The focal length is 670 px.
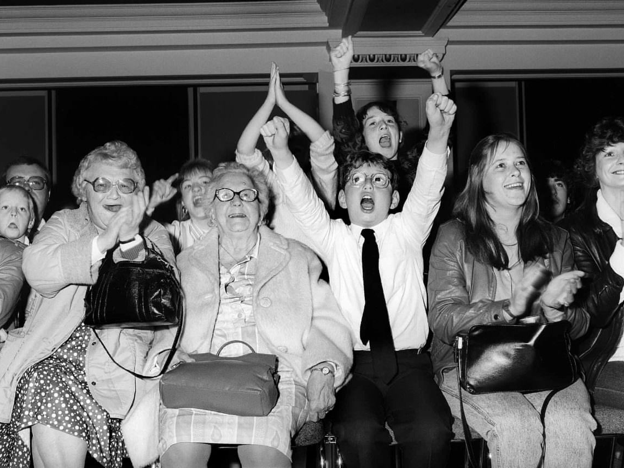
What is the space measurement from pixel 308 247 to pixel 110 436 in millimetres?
1204

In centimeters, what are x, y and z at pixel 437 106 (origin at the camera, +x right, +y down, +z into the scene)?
(57, -58, 302)

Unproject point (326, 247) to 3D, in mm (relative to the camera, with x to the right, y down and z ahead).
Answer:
(67, 66, 3142)

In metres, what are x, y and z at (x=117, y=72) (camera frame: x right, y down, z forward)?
(-2.03, -1.68, 6.98)

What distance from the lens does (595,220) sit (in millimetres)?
3163

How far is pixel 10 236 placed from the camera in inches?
134

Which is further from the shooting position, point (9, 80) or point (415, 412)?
point (9, 80)

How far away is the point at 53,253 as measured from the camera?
275 cm

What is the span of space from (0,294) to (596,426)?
101 inches

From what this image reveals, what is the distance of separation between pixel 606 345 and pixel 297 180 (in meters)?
1.60

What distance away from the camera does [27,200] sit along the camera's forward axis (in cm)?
349

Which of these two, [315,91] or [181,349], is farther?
[315,91]

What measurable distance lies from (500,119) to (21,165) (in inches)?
221

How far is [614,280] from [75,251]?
2278mm

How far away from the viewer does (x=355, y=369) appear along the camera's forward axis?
298 centimetres

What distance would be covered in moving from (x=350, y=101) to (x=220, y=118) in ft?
14.1

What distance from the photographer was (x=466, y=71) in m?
7.13

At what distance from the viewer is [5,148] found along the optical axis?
7.67 m

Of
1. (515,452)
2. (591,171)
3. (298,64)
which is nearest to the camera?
(515,452)

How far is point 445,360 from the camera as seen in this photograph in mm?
2929

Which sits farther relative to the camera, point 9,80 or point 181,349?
point 9,80

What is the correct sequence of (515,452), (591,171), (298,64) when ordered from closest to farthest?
(515,452) < (591,171) < (298,64)

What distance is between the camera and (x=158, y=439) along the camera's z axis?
267 centimetres
